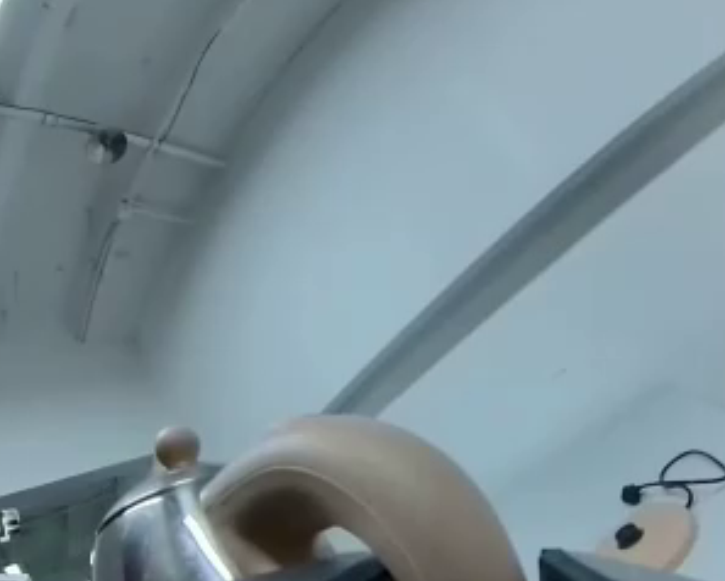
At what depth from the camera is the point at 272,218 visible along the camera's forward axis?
1913mm

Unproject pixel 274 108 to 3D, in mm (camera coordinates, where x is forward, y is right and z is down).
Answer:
(2000, -493, -968)

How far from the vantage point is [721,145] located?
2.839 feet

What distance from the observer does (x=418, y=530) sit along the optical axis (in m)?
0.081

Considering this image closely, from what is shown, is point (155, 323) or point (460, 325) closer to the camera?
point (460, 325)

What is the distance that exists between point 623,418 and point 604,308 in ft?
1.291

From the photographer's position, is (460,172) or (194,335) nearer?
(460,172)

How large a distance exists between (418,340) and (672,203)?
108.5cm

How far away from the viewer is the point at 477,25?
1.335m

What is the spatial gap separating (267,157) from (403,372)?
1313mm

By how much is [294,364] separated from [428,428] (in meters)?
0.701

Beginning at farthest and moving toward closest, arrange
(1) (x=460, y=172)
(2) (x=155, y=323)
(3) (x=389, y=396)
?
1. (2) (x=155, y=323)
2. (3) (x=389, y=396)
3. (1) (x=460, y=172)

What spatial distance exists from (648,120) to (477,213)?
66.6 centimetres

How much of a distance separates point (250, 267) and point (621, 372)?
5.852ft

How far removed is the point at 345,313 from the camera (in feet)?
5.179

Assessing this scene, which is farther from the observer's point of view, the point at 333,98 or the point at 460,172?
the point at 333,98

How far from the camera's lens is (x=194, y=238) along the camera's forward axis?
7.724 ft

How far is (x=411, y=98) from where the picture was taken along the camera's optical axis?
148.0cm

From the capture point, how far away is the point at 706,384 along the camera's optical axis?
825 mm

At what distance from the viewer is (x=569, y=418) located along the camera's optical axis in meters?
1.094

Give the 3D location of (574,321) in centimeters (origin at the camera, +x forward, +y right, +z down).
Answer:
(112.5, 72.2, 8.6)

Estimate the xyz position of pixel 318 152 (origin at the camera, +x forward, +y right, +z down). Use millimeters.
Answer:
(1758, -215, -636)

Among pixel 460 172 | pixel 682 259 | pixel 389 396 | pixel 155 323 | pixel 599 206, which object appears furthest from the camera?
pixel 155 323
